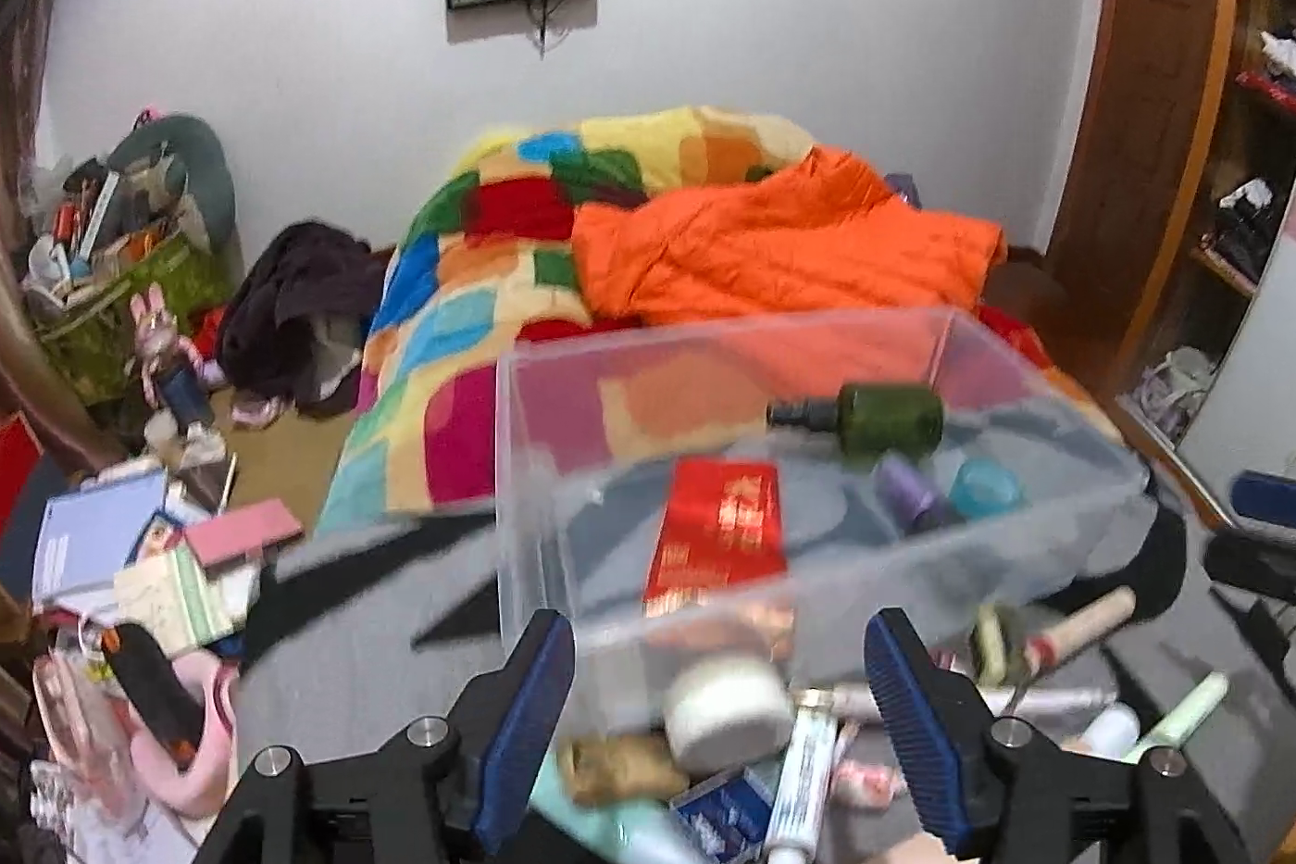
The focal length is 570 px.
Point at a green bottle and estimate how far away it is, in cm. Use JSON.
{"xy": [874, 420], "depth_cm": 29.4}
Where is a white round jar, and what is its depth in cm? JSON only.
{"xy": [732, 709], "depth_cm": 15.5}
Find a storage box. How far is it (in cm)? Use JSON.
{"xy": [813, 468], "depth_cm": 30.8}
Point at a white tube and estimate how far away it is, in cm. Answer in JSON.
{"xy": [799, 789], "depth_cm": 15.5}
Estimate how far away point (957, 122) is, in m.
1.676
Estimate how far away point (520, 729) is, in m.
0.082
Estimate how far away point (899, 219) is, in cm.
63.1
